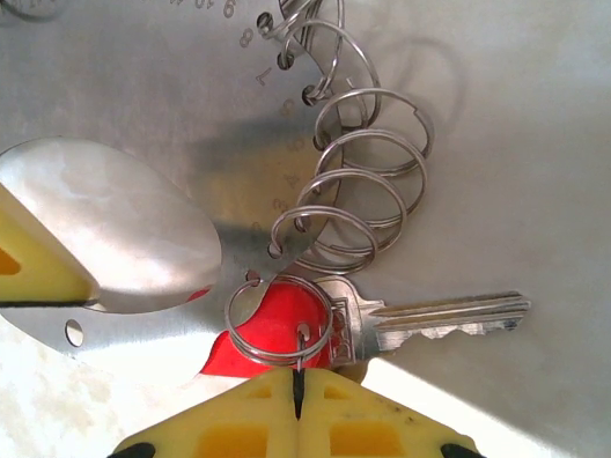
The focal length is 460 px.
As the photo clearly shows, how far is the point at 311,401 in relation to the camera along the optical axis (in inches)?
3.01

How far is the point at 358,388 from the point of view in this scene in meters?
0.082

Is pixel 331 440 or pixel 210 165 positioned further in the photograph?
pixel 210 165

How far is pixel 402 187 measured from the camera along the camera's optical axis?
0.312ft

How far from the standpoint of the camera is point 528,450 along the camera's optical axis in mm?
93

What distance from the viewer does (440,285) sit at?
95mm

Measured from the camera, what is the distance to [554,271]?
85 millimetres

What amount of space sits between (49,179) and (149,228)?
4.5 centimetres

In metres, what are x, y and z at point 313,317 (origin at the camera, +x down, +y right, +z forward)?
(0.021, 0.002, 0.107)

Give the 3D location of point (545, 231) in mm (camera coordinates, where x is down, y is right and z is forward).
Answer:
(1, 44, 85)

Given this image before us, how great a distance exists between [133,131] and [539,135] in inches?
3.93

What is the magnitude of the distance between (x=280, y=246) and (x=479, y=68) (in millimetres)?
56

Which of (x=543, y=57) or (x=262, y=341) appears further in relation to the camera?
(x=262, y=341)

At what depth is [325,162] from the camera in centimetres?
9.9

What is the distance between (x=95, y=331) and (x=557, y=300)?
0.417ft

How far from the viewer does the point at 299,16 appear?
0.320ft

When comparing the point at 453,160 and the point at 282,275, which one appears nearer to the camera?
the point at 453,160

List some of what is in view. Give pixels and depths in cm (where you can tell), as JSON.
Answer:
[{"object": "key", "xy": [367, 327], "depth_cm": 10.3}, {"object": "keyring", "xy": [137, 68]}]
